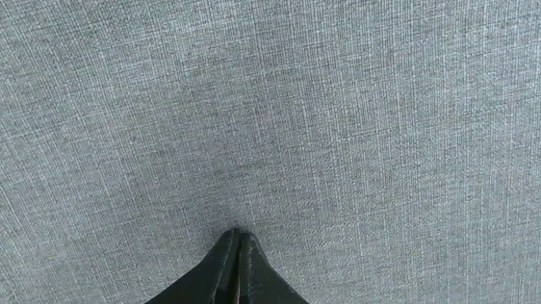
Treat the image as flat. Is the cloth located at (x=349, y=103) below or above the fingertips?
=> Above.
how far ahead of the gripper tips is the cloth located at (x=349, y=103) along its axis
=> 2.7 centimetres.
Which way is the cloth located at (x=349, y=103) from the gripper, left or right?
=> Right.
